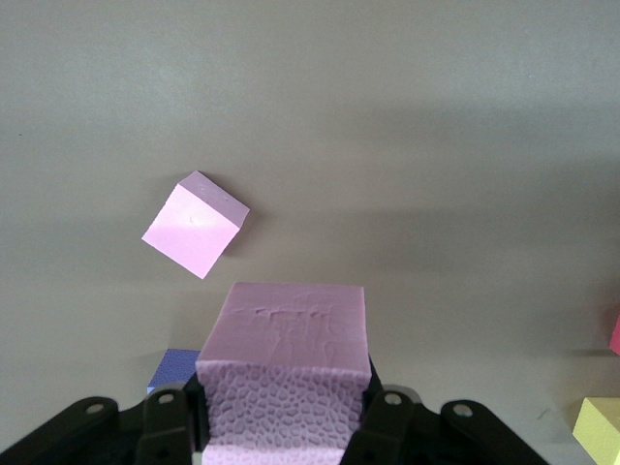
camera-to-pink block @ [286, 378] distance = 116 millimeters
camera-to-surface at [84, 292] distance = 395 millimeters
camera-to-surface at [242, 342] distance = 125 millimeters
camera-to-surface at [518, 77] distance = 332 millimeters
